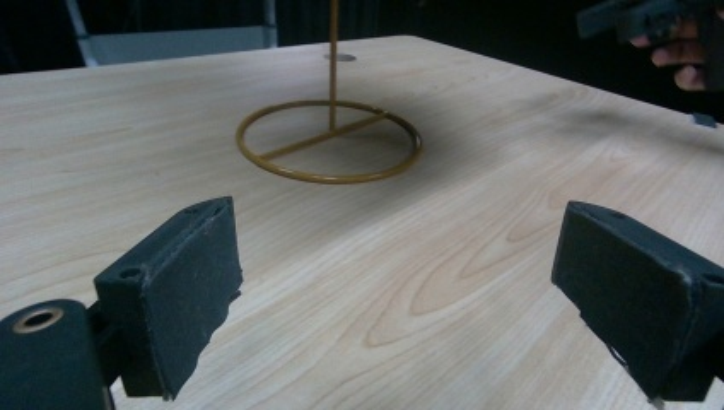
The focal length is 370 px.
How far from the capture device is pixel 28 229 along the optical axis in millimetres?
202

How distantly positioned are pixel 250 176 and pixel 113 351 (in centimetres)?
21.3

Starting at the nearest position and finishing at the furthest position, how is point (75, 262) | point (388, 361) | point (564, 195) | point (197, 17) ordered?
point (388, 361) < point (75, 262) < point (564, 195) < point (197, 17)

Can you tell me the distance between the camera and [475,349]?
162 millimetres

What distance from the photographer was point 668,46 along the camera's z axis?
34.2 cm

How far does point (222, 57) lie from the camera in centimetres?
51.3

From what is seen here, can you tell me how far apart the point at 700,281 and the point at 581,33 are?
421 mm

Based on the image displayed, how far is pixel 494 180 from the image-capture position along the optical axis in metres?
0.29

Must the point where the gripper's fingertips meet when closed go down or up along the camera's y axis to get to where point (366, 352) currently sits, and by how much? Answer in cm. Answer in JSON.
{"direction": "down", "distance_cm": 5.5}

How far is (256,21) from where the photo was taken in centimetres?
202.9

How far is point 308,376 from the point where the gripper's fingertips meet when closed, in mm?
75

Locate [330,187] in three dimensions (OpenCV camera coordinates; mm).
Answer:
(-22, -13, 262)

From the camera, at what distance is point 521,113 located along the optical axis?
0.42 metres

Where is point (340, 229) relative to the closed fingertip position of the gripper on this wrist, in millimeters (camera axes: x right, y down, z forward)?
(-22, 7, 110)

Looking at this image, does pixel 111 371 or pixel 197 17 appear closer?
pixel 111 371

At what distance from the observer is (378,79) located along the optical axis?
1.592 ft

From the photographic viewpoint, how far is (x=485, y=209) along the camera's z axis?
25.4 cm

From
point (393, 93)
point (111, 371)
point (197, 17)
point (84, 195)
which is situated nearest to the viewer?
point (111, 371)

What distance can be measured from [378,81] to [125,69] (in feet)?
1.01

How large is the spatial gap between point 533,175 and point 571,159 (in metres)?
0.06

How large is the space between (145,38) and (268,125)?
1.52 metres

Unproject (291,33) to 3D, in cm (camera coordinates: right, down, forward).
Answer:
(-44.8, -108.7, 233.0)

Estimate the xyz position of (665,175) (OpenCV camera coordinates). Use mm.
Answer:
(263, -26, 319)

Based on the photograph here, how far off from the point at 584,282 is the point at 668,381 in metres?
0.02

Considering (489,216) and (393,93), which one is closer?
(489,216)

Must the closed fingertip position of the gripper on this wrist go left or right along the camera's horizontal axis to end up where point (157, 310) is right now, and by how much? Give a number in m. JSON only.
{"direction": "left", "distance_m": 0.045}

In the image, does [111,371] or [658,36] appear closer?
[111,371]
